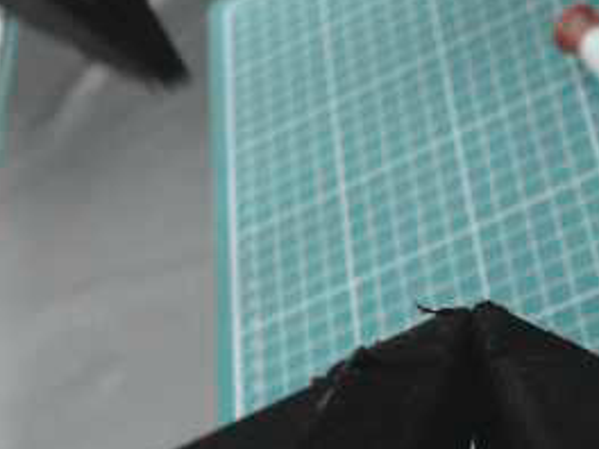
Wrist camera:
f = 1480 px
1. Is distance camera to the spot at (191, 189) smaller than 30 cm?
No.
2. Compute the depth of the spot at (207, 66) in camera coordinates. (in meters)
0.627
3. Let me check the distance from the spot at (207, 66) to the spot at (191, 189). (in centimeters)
6.7
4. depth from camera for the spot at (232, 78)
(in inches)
24.0
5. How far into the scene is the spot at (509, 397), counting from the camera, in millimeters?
82
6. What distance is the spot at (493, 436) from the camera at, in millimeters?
91
